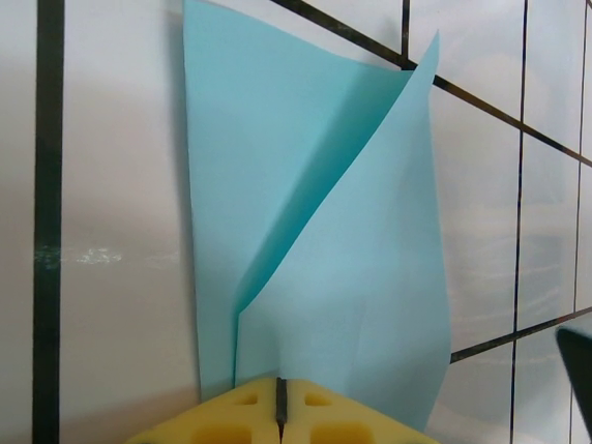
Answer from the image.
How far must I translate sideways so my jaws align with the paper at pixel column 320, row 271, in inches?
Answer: 0.4 in to the right
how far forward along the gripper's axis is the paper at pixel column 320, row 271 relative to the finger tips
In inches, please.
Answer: 1.0 in
